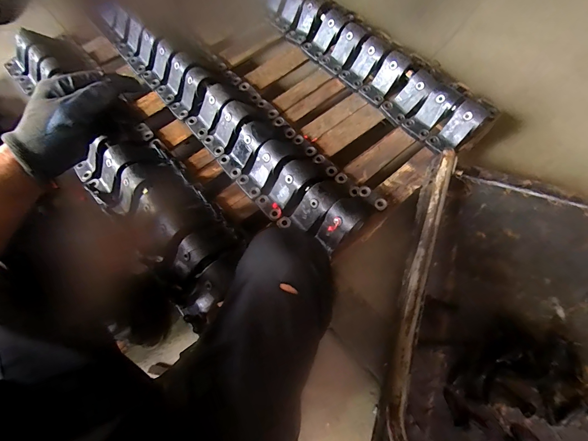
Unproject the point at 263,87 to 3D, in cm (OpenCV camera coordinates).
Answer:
(-9.7, -42.4, 98.0)

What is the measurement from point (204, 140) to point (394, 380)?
0.74 metres

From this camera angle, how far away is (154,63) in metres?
0.97

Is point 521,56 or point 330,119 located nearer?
point 330,119

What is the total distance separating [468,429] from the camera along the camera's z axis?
53.7 centimetres

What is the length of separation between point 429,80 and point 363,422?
876 millimetres

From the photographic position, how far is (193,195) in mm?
795

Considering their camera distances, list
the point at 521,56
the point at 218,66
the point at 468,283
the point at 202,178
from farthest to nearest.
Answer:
1. the point at 521,56
2. the point at 218,66
3. the point at 202,178
4. the point at 468,283

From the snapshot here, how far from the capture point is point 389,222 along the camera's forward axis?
878 millimetres

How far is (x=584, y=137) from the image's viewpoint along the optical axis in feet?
3.29

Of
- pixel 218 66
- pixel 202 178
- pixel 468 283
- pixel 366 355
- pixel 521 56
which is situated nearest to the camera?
pixel 468 283

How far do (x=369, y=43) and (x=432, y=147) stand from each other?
0.36 metres

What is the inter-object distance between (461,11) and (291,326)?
1.43 metres

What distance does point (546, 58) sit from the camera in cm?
113.5

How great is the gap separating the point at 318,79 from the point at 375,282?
63.6 centimetres

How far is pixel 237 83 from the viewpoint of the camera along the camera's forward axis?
0.93 m

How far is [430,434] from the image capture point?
0.56 meters

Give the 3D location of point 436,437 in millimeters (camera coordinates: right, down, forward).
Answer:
(256, 390, 552)

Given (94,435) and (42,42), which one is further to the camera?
(42,42)

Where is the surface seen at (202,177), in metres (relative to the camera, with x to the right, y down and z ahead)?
(-0.251, -0.120, 0.847)

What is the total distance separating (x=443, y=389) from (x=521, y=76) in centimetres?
114.1

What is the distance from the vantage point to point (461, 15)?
121.1 cm

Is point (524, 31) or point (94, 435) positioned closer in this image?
point (94, 435)
